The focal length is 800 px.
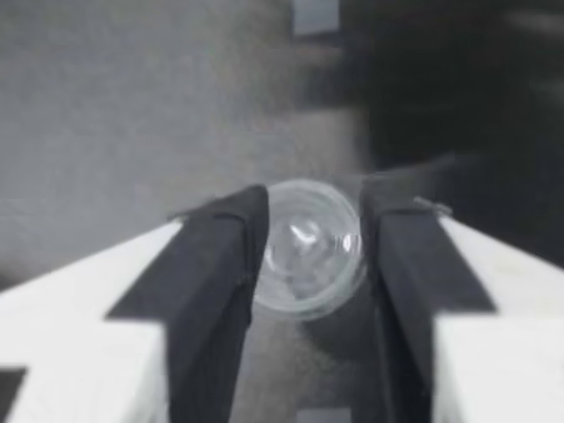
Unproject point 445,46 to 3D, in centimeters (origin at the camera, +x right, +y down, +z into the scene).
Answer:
(6.3, -6.3, 30.4)

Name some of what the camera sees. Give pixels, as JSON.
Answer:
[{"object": "cup", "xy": [305, 248]}]

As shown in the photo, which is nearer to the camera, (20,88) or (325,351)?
(325,351)

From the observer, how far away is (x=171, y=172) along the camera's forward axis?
0.320 metres

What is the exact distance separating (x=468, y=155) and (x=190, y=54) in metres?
0.128

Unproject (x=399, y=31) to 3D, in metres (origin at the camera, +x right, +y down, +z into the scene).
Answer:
(0.046, -0.071, 0.312)

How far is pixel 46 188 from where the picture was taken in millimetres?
335

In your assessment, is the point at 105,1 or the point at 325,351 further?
the point at 105,1

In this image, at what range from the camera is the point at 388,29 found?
1.031 ft

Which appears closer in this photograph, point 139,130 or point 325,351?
point 325,351

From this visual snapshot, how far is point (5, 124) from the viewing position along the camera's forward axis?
0.355 meters

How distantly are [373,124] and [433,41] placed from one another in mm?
41

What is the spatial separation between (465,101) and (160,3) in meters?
0.148

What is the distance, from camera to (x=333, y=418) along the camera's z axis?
26.5 cm

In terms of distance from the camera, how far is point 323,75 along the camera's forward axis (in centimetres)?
31.5

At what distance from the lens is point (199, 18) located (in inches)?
13.66

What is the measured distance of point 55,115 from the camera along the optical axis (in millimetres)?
349

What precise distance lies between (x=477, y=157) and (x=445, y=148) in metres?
0.012
